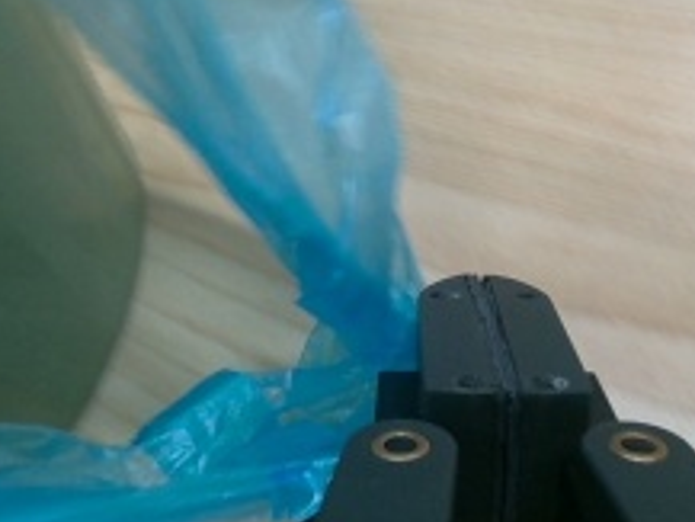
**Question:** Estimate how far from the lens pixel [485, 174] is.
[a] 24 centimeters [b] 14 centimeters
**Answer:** b

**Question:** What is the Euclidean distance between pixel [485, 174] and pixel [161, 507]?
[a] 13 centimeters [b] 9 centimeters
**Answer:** b

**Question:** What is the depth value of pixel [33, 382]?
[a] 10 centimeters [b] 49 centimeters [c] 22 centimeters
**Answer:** a

